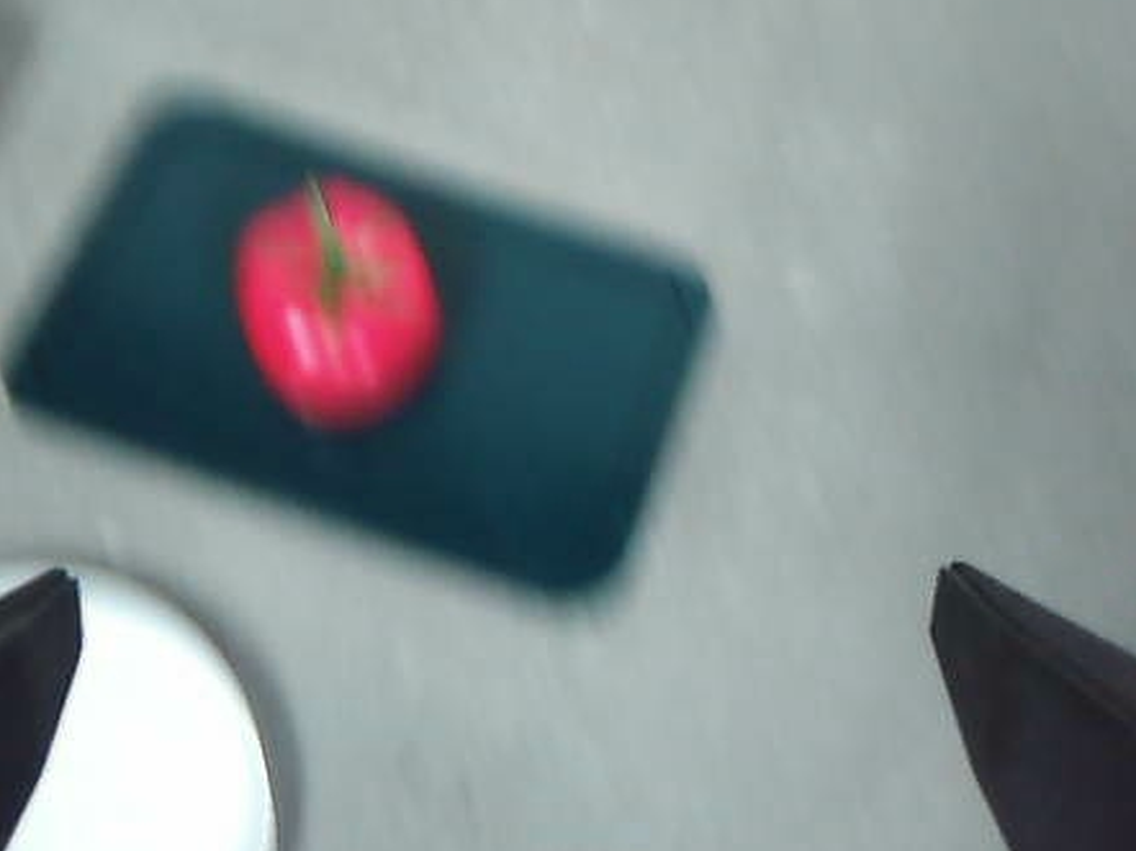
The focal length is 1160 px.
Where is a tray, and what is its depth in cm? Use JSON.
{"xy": [541, 410], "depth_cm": 48.3}
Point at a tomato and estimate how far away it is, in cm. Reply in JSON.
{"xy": [337, 304], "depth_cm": 42.4}
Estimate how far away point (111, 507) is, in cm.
46.2
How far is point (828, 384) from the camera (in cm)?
50.0
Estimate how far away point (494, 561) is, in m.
0.460
